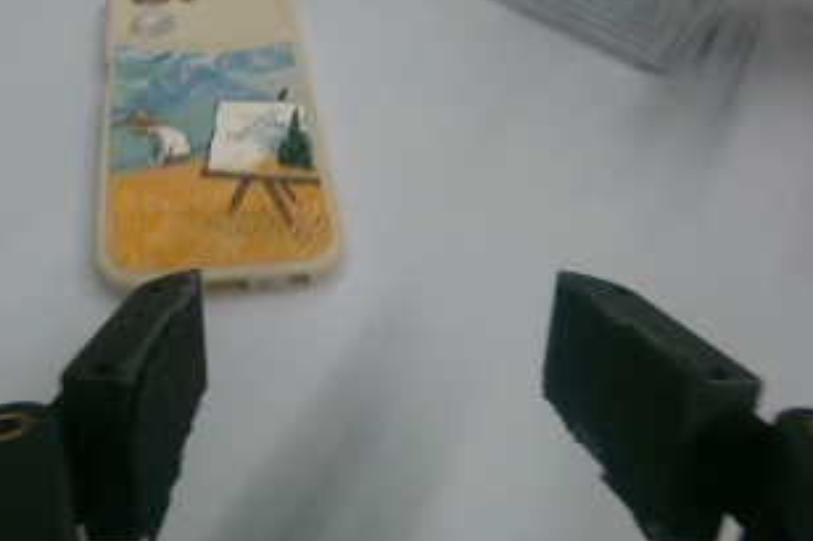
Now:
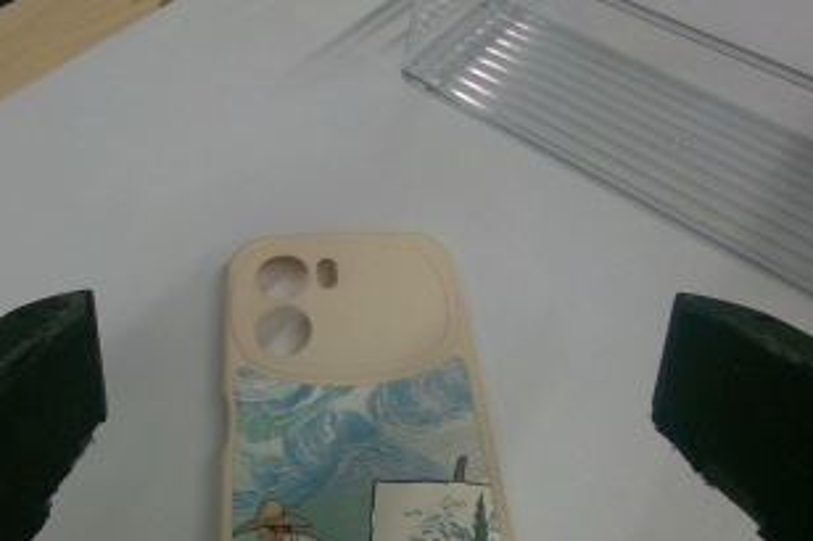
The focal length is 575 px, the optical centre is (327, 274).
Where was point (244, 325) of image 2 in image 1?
[121, 23]
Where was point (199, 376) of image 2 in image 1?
[85, 59]
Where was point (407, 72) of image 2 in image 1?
out of view
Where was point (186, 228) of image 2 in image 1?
out of view
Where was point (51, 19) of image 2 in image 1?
out of view
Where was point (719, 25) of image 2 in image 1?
out of view
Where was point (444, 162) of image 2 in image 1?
out of view
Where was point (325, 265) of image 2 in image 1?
out of view
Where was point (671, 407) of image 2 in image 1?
on the gripper
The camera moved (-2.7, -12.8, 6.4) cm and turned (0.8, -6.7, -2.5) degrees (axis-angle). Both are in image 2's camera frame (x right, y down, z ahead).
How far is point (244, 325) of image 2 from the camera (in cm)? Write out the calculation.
Match in image 1: (121, 23)
Lens distortion: small
Corrected for the turn = (121, 23) rotated by (-0.8, 6.7, 2.5) degrees = (205, 34)
Shift in y = 34 - 325 = -291 px
Pixels from centre = 34 - 274 = -240 px
Depth = (focal length · move down - pixels from centre · move ahead) / shift = (575 · (-12.8) - (-240) · 6.4) / (-291) = (-7360 - (-1536)) / (-291) = -5824 / (-291) = 20.0 cm
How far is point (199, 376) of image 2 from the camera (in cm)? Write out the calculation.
Match in image 1: (85, 59)
Lens distortion: small
Corrected for the turn = (85, 59) rotated by (-0.8, 6.7, 2.5) degrees = (171, 68)
Shift in y = 68 - 376 = -308 px
Pixels from centre = 68 - 274 = -206 px
Depth = (focal length · move down - pixels from centre · move ahead) / shift = (575 · (-12.8) - (-206) · 6.4) / (-308) = (-7360 - (-1318.4)) / (-308) = -6041.6 / (-308) = 19.6 cm
